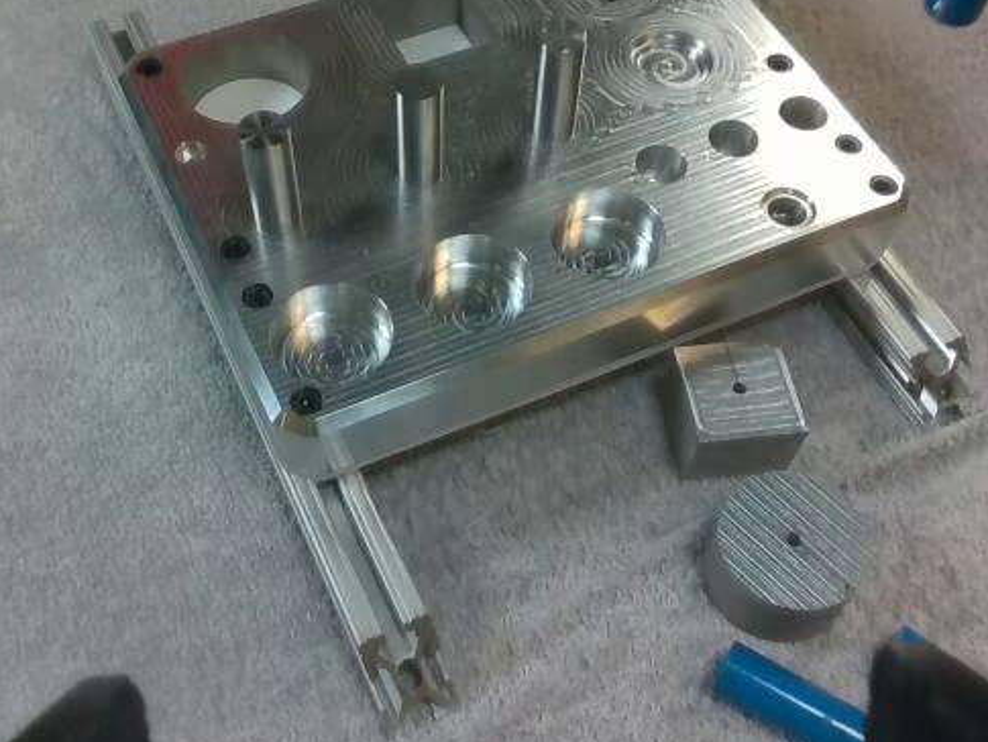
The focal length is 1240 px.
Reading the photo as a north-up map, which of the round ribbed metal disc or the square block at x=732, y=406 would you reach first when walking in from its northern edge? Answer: the square block
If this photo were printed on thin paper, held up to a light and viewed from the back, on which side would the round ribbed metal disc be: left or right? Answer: left
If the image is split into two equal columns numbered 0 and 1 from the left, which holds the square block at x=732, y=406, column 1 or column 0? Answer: column 1
